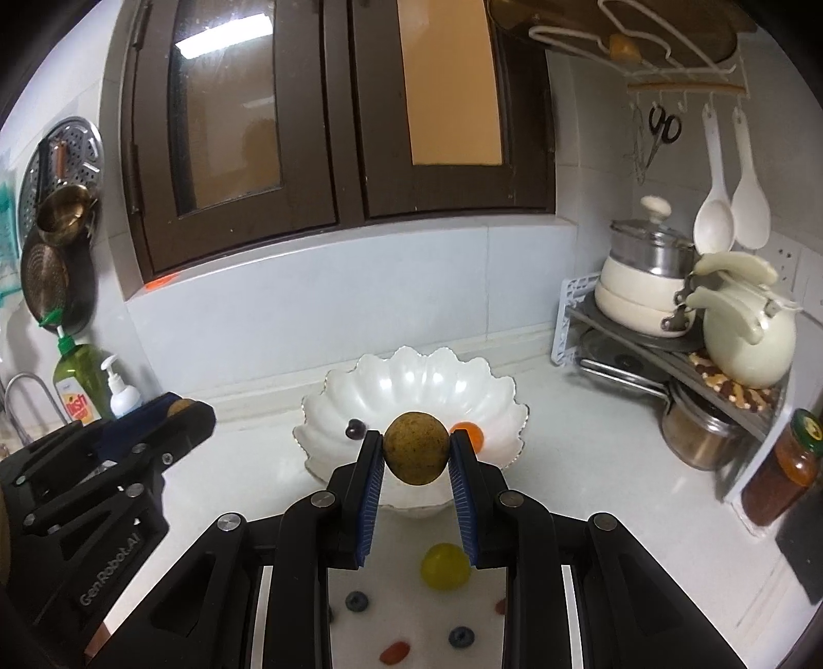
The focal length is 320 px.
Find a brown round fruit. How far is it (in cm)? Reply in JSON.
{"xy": [415, 448], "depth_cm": 11.3}
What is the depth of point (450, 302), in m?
0.499
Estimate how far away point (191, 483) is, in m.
0.352
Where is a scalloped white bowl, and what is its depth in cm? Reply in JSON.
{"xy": [412, 381], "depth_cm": 48.9}
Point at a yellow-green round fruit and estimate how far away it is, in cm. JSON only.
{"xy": [445, 566], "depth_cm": 23.2}
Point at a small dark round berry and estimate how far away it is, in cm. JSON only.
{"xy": [354, 427], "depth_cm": 41.5}
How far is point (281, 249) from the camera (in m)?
0.408
